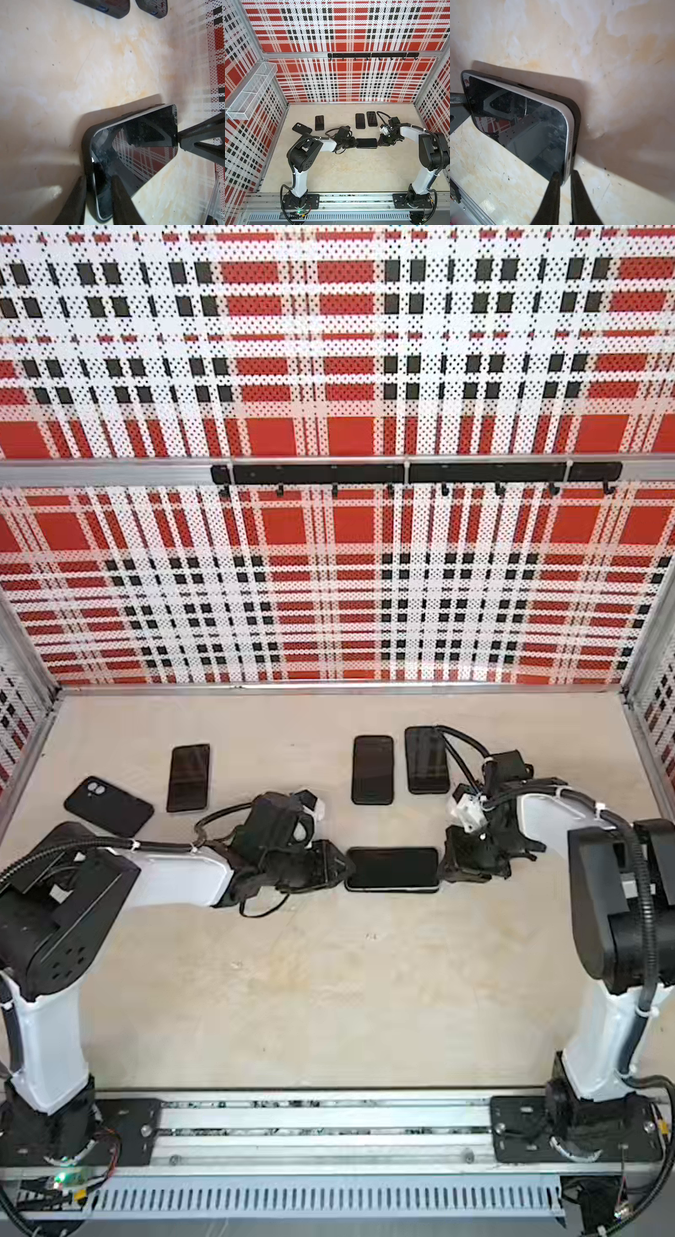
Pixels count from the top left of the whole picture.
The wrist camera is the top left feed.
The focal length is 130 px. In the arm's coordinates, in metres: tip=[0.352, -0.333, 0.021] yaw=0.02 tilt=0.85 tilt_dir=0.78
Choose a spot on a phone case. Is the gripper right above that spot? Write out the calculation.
Phone case: at (85, 148)
Going straight down, the gripper lands at: (96, 183)
Error right in the image ≈ -0.008 m
Error up in the image ≈ 0.025 m
Image right, in the arm's axes = (cos(yaw), sin(yaw)) = (cos(0.02), sin(0.02)) = (1.000, 0.020)
Image up, in the arm's axes = (-sin(yaw), cos(yaw)) = (-0.020, 1.000)
Move = error right × image right + error up × image up = -0.008 × (1.000, 0.020) + 0.025 × (-0.020, 1.000) = (-0.009, 0.025) m
New position = tip + move = (0.352, -0.333) + (-0.009, 0.025) = (0.343, -0.308) m
Length of the move = √((-0.009)² + 0.025²) = 0.027 m
Lined up (within 0.02 m)? 0.027 ≥ 0.02, so no
